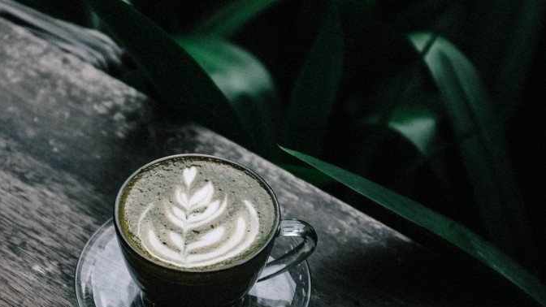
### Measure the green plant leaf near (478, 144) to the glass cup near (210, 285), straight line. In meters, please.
0.313 m

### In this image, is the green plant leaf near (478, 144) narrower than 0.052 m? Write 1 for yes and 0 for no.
1

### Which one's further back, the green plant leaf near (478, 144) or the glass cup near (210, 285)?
the green plant leaf

